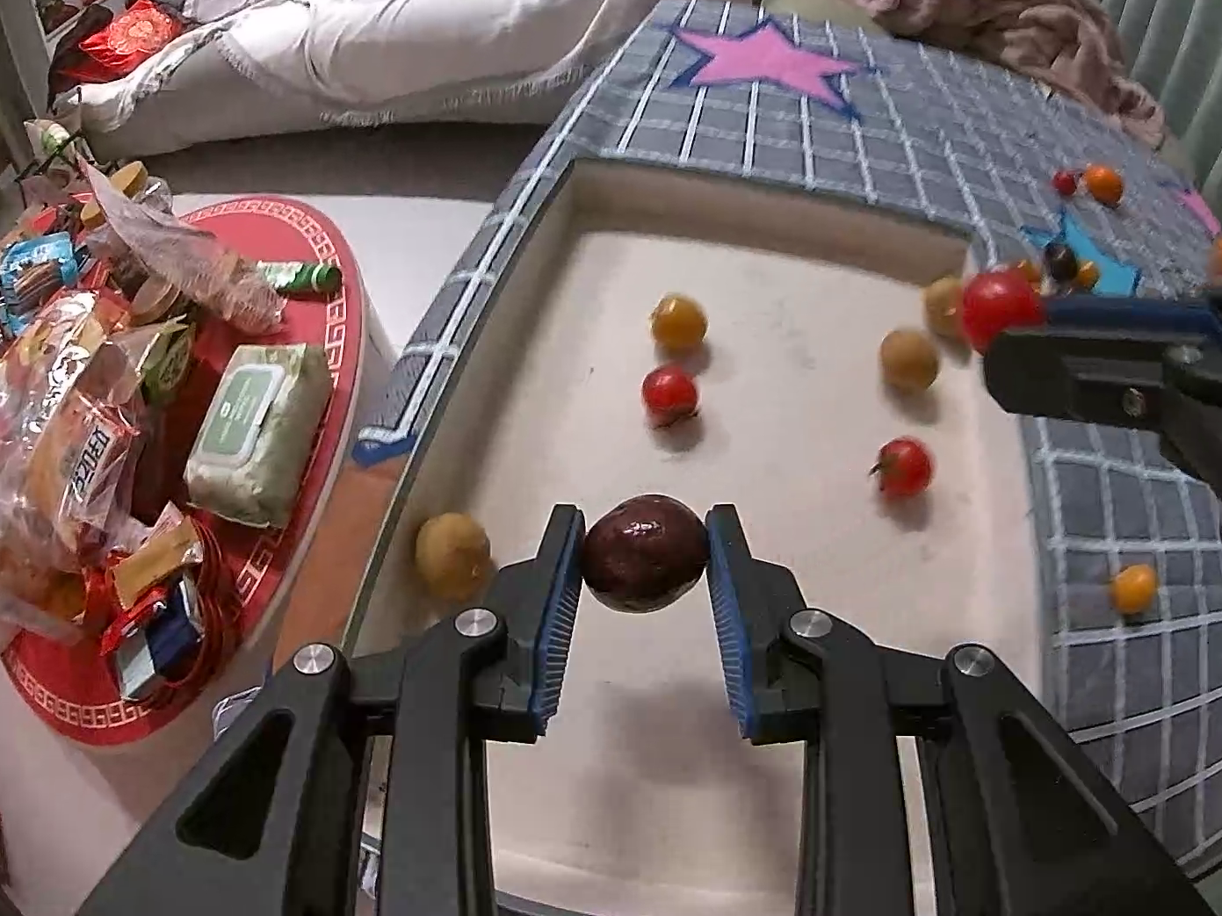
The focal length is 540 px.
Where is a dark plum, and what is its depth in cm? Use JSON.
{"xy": [645, 552], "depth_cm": 10.3}
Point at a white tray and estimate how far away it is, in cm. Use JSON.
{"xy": [781, 309], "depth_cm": 23.3}
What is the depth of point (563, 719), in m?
0.139
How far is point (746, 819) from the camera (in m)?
0.121
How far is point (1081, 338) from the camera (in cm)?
7.8
